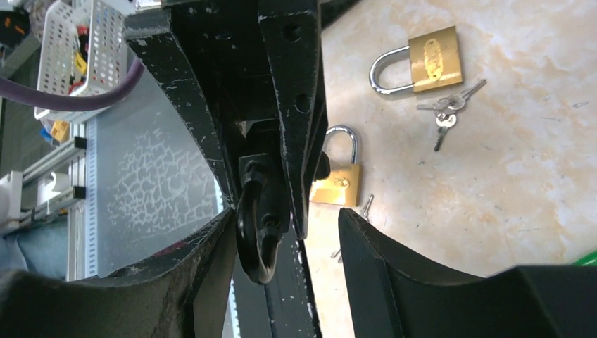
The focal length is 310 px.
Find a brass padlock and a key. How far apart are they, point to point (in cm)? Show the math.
Brass padlock: at (434, 54), depth: about 33.2 cm
Key: at (446, 123), depth: about 32.9 cm
Gap across the image: about 7.7 cm
Depth gap = 33.2 - 32.9 = 0.3 cm
Straight-line distance = sqrt(gap across the image^2 + depth gap^2) = sqrt(7.7^2 + 0.3^2) = 7.7 cm
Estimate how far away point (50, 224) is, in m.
0.741
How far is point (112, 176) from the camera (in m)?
0.630
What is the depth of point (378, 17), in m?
0.391
